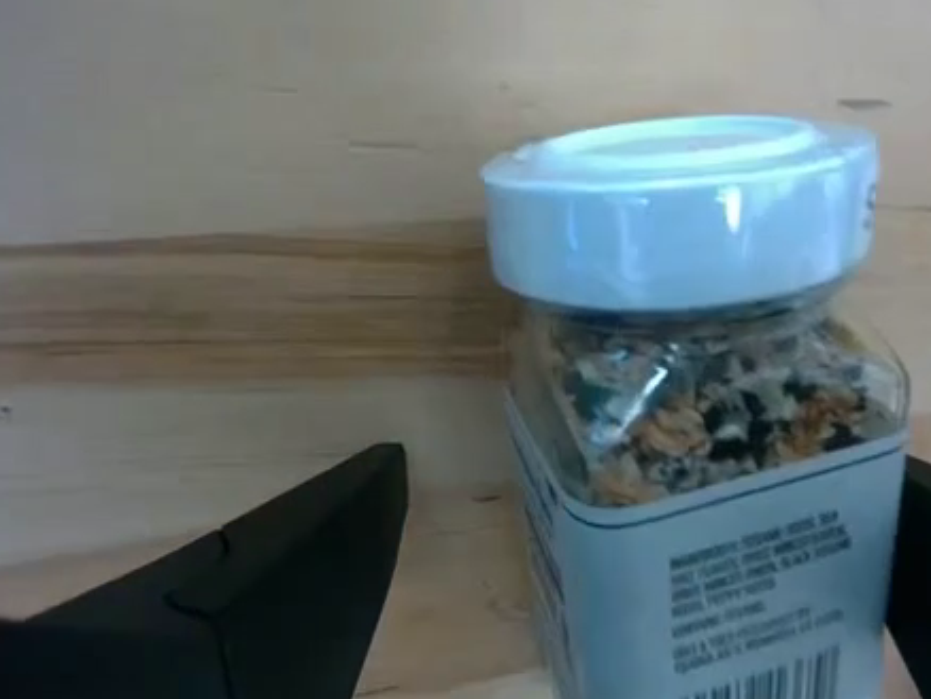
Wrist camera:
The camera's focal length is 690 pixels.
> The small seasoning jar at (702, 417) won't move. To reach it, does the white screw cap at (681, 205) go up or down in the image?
down
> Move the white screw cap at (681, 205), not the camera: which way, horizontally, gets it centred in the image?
left
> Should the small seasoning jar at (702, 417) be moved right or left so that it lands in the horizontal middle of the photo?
left
